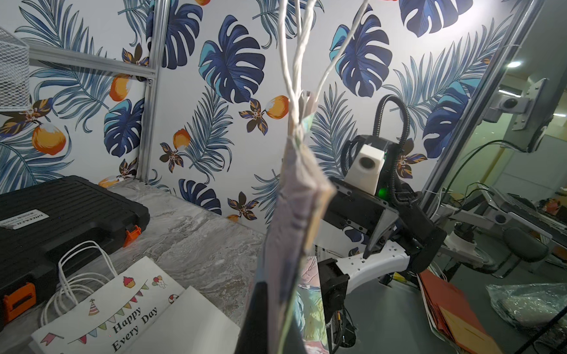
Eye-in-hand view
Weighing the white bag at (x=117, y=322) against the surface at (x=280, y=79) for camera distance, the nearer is the white bag at (x=117, y=322).
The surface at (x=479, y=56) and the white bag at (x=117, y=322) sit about 103.7 centimetres from each other.
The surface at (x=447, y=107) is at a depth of 66.8 centimetres.
